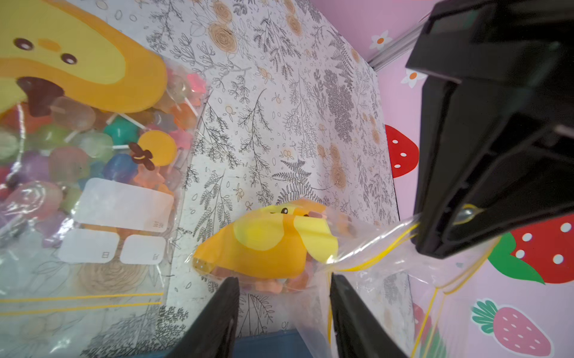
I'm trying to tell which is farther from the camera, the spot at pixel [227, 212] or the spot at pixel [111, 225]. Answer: spot at pixel [227, 212]
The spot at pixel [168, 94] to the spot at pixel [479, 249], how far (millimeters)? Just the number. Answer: 241
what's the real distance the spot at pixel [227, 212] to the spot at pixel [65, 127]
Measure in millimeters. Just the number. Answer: 133
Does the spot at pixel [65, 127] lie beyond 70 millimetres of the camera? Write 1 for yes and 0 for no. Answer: 1
